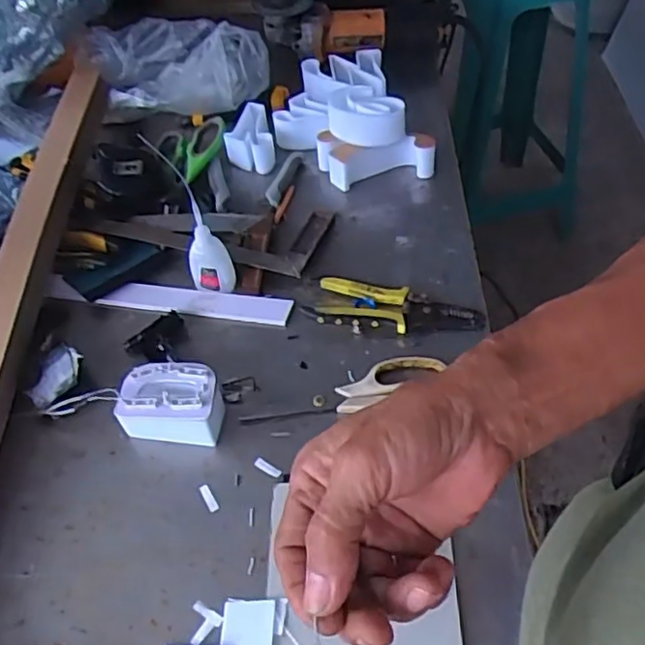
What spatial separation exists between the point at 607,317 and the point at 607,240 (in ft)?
5.329

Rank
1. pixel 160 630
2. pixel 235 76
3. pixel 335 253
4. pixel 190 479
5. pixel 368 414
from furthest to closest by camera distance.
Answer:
1. pixel 235 76
2. pixel 335 253
3. pixel 190 479
4. pixel 160 630
5. pixel 368 414

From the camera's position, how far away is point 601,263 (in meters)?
1.819

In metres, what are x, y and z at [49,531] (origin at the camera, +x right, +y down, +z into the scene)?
(-0.223, 0.170, 0.532)

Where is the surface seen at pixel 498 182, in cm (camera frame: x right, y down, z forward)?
(48.3, -38.5, 179.0)

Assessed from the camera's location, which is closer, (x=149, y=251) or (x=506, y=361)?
(x=506, y=361)

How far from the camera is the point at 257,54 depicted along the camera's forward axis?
865mm

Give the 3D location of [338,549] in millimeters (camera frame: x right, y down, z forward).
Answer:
(7, 94, 269)

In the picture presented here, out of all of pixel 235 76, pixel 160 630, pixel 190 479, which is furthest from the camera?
pixel 235 76

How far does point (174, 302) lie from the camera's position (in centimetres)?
67.4

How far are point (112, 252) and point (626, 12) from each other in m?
2.262

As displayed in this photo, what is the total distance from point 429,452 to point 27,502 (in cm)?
41.1

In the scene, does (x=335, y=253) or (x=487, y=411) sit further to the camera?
(x=335, y=253)

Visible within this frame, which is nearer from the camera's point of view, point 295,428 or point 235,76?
point 295,428

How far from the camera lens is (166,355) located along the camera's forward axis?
63.3cm

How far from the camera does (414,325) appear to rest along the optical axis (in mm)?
632

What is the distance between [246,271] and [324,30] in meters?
0.437

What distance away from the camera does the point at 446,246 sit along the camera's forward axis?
2.335 ft

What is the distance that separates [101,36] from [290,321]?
543 mm

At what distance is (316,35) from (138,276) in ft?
1.528

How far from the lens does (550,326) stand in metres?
0.327

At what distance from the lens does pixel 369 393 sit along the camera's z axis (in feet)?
1.908

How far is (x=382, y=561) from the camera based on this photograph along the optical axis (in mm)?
311
